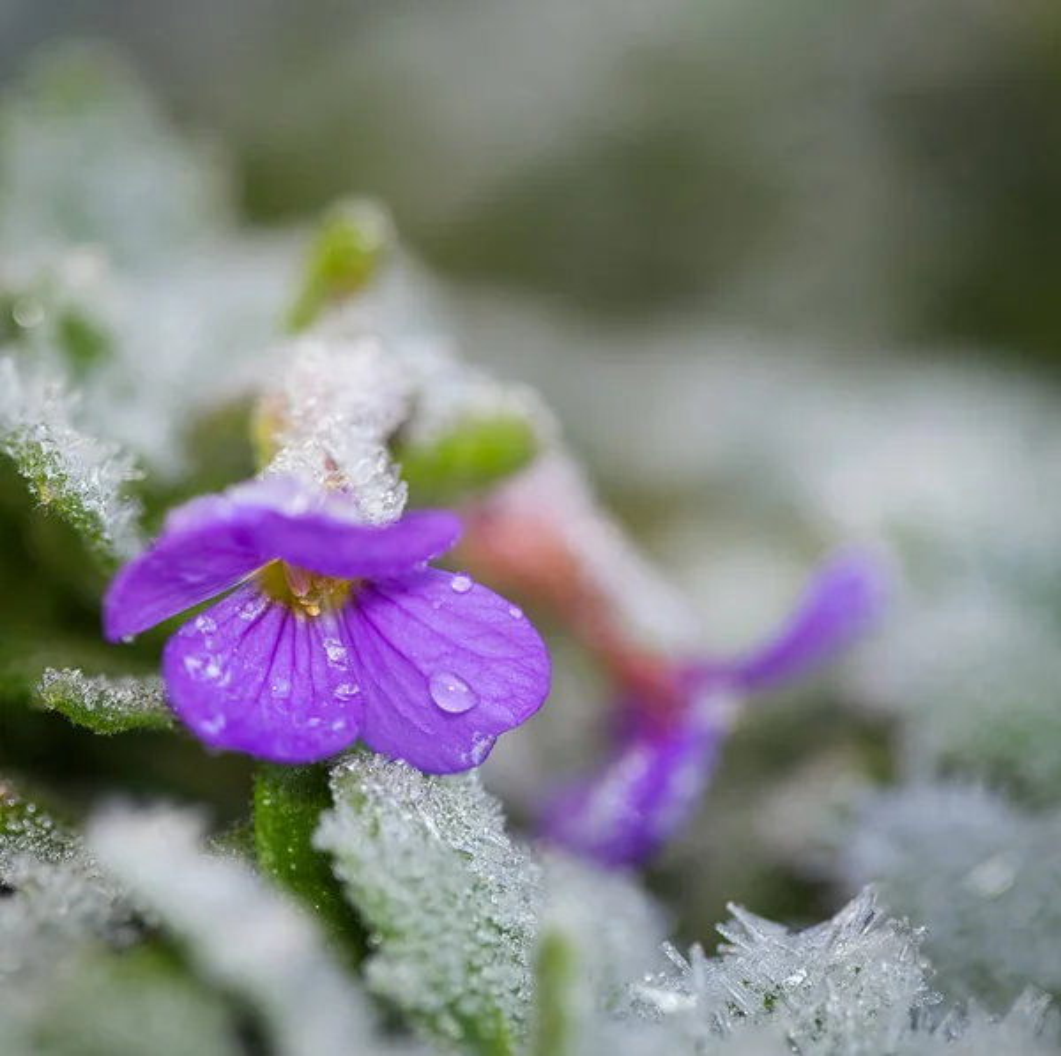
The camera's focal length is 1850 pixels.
**How long does the purple petal at (257, 542) measure from end to end, in centimetres? Return JSON.**
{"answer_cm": 1.2}

**Depth check: which is nearer the camera, the ice-coated bud at (465, 457) or the frost-covered leaf at (236, 933)? Return JSON.**
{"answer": "frost-covered leaf"}

